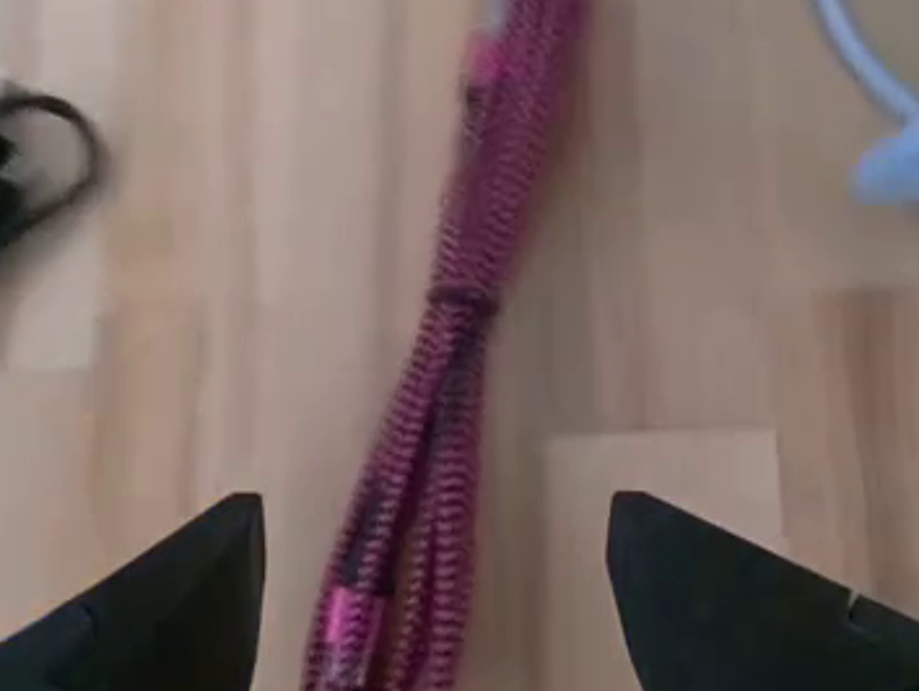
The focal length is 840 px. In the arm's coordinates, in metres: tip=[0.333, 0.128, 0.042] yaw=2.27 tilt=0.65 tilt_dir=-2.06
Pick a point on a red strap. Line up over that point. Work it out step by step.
Red strap: pixel (388, 637)
Spot straight below the gripper: (497, 555)
Error right in the picture ≈ -0.019 m
Error up in the picture ≈ -0.014 m
Picture right, in the arm's axes = (cos(yaw), sin(yaw)) = (cos(2.27), sin(2.27)) = (-0.644, 0.765)
Picture up, in the arm's axes = (-sin(yaw), cos(yaw)) = (-0.765, -0.644)
Move = error right * picture right + error up * picture up = -0.019 * (-0.644, 0.765) + (-0.014) * (-0.765, -0.644) = (0.023, -0.006) m
Target = tip + move = (0.333, 0.128) + (0.023, -0.006) = (0.356, 0.122) m
Distance to move = sqrt(0.023^2 + (-0.006)^2) = 0.024 m
Lined up to begin with (within 0.02 m)? 0.024 >= 0.02, so no
